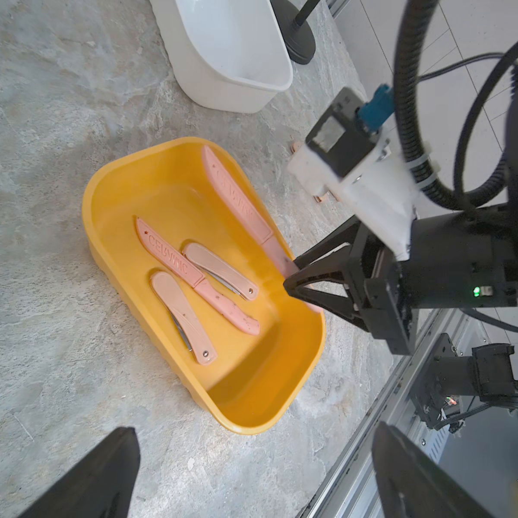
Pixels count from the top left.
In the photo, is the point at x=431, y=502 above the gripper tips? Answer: no
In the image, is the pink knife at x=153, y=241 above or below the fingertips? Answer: above
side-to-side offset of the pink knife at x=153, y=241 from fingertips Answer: 4.1 inches left
